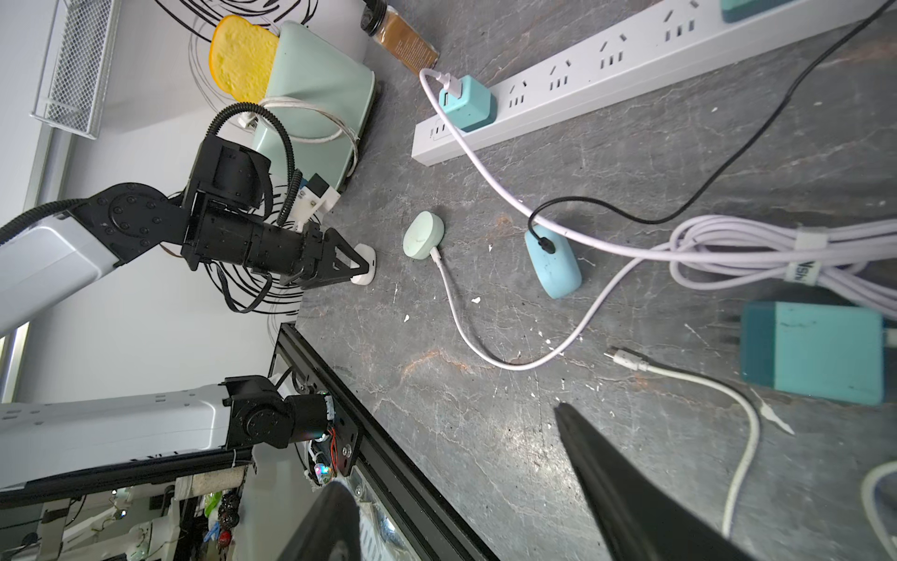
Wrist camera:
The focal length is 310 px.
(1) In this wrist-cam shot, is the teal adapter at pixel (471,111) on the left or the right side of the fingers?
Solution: right
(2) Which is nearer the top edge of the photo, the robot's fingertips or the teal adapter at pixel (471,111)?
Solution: the teal adapter at pixel (471,111)
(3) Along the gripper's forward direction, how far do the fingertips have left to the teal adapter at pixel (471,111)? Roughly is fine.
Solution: 31 cm
